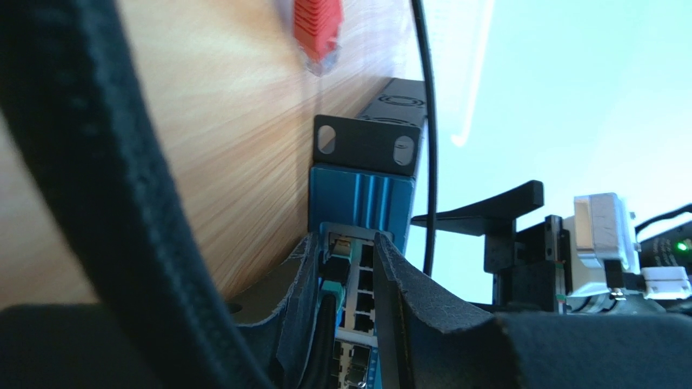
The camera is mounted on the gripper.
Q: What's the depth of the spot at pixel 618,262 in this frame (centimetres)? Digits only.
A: 20.8
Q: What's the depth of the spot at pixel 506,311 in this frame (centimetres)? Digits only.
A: 28.8
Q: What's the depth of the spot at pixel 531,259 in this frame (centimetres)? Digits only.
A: 30.0
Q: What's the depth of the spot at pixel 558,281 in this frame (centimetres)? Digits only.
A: 25.8
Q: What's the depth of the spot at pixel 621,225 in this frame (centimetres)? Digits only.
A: 21.1
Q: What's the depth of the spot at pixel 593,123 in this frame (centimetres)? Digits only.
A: 70.9
